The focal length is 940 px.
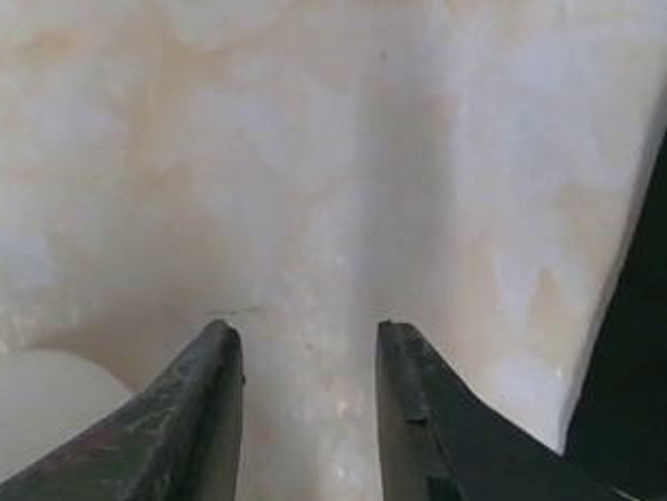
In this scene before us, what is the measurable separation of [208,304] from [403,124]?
6.3 centimetres

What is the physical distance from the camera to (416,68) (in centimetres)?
20.7

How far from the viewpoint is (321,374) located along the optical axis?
0.220 m

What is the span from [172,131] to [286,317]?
5.1cm

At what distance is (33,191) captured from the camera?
22.8 centimetres

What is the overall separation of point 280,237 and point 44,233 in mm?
59

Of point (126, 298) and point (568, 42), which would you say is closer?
point (568, 42)

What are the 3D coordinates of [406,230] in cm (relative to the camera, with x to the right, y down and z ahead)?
(1.6, -0.5, 21.2)

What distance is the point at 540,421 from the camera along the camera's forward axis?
212 mm

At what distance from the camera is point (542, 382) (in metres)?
0.211

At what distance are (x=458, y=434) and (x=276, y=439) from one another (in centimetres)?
13.3

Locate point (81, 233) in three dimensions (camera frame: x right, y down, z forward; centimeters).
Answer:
(-6.1, -0.4, 22.7)

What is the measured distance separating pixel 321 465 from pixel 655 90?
11.3 cm

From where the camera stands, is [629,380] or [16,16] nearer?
[629,380]

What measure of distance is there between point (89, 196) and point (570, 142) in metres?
0.113

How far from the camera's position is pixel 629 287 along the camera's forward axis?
0.198 metres

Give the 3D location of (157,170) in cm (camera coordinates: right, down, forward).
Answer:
(-4.2, -1.9, 22.1)

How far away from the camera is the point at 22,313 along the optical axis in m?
0.232

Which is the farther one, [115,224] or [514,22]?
[115,224]

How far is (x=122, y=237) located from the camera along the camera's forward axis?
22.5cm

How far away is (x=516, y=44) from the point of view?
0.665ft
